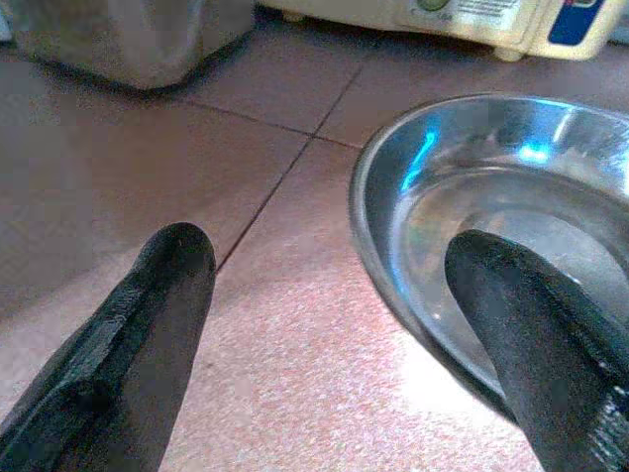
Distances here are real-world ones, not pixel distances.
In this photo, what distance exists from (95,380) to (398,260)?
0.125 m

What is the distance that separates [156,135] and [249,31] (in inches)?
4.02

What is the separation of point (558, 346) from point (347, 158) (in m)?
0.151

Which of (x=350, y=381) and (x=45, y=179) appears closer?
(x=350, y=381)

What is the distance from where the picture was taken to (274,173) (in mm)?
195

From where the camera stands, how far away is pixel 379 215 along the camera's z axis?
0.545 feet

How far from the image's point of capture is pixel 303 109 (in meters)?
0.228

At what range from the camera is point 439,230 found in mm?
173

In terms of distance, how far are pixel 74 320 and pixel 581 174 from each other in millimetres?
228

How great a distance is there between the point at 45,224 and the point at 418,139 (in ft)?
0.552

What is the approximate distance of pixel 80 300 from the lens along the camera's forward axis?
0.148 metres

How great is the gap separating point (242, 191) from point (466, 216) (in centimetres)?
10.3

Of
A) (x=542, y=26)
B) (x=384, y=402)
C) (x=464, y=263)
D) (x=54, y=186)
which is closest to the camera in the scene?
(x=464, y=263)

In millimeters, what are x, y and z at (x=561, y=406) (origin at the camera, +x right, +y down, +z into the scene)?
(41, 28, 65)

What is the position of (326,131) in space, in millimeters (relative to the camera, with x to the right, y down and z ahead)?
(7, -56, 217)

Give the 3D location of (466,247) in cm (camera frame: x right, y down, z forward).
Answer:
(3.8, 0.3, 9.8)

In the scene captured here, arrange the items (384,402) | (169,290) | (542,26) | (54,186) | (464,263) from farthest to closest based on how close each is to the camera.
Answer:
1. (542,26)
2. (54,186)
3. (384,402)
4. (464,263)
5. (169,290)

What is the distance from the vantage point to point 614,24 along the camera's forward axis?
0.730 ft

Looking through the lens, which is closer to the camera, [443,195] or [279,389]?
[279,389]

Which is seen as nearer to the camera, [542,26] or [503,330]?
[503,330]

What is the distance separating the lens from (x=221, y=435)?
121 mm

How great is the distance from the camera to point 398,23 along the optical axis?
0.812ft

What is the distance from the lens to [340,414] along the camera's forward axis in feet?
0.411
